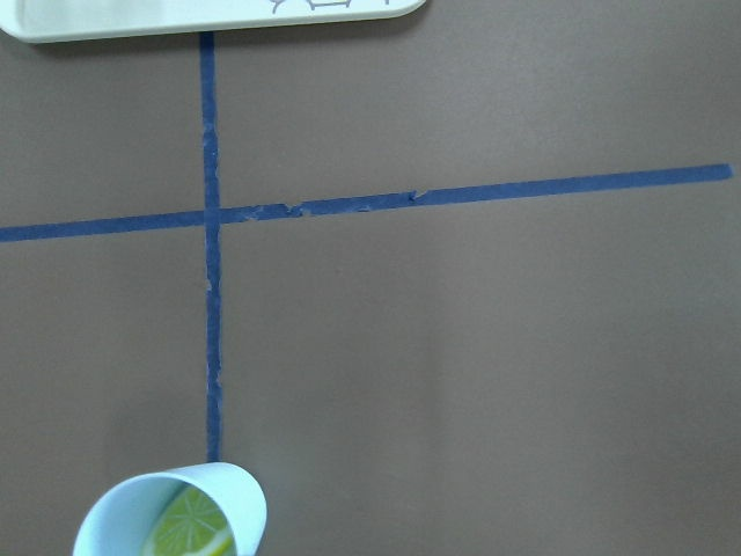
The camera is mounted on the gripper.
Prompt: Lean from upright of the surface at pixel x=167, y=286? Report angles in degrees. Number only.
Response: 90

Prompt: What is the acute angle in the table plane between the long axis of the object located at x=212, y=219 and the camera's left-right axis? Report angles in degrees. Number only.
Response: 86

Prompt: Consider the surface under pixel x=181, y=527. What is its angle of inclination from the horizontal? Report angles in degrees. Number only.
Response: 27

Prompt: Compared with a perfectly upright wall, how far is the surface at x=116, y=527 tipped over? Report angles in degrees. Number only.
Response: 13

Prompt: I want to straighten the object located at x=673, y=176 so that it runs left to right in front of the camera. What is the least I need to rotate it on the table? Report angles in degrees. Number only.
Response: 4

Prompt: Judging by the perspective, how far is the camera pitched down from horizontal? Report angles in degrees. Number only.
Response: 81

